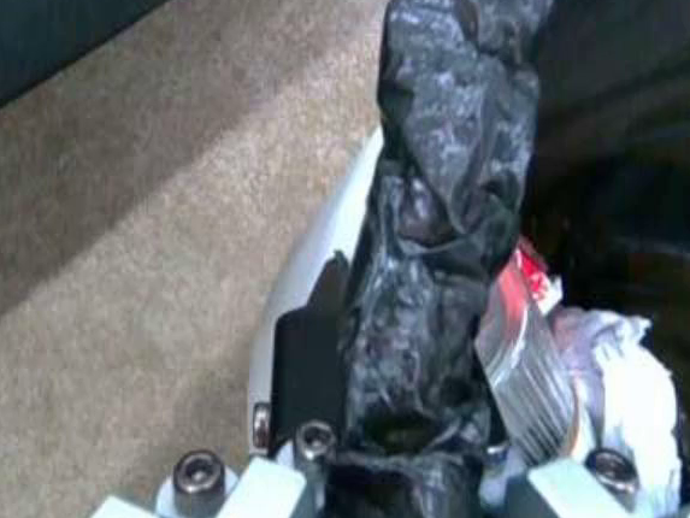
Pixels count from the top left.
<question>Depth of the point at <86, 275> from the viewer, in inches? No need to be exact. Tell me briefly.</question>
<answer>Roughly 17 inches from the viewpoint.</answer>
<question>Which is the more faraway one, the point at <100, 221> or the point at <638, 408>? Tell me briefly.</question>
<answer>the point at <100, 221></answer>
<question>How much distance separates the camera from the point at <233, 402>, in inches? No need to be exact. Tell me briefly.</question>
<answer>18 inches from the camera.</answer>
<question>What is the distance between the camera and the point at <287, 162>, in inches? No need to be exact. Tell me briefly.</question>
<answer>Approximately 21 inches.</answer>
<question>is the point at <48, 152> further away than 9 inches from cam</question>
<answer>Yes.</answer>
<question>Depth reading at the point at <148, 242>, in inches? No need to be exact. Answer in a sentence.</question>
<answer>It's 18 inches away.</answer>
